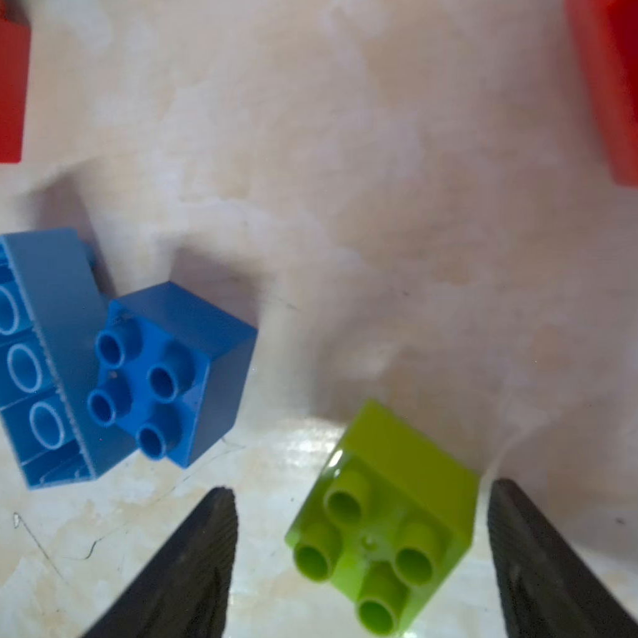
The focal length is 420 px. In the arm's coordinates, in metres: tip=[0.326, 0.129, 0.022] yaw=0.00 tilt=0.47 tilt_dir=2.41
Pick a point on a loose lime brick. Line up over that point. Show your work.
Loose lime brick: at (385, 519)
Spot straight below the gripper: (364, 509)
Offset right in the picture ≈ 0.006 m
Offset up in the picture ≈ 0.002 m
Picture right, in the arm's axes = (cos(yaw), sin(yaw)) = (cos(0.00), sin(0.00)) = (1.000, 0.000)
Picture up, in the arm's axes = (-sin(yaw), cos(yaw)) = (0.000, 1.000)
Move = offset right × picture right + offset up × picture up = 0.006 × (1.000, 0.000) + 0.002 × (0.000, 1.000) = (0.006, 0.002) m
Goal = tip + move = (0.326, 0.129) + (0.006, 0.002) = (0.332, 0.131) m
Length of the move = √(0.006² + 0.002²) = 0.006 m
Already lined up (within 0.02 m)? 0.006 < 0.02, so yes
